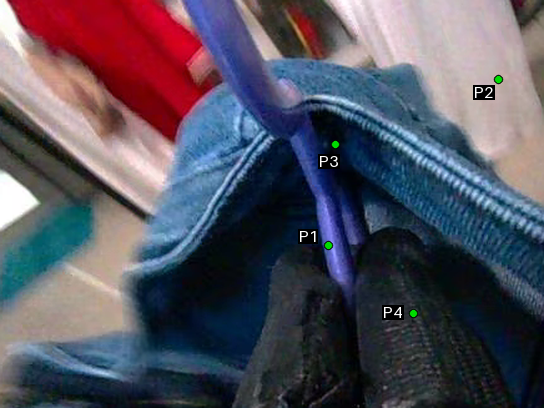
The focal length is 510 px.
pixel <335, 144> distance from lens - 4in
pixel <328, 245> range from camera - 3in
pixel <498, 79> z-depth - 37in
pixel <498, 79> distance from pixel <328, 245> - 39in
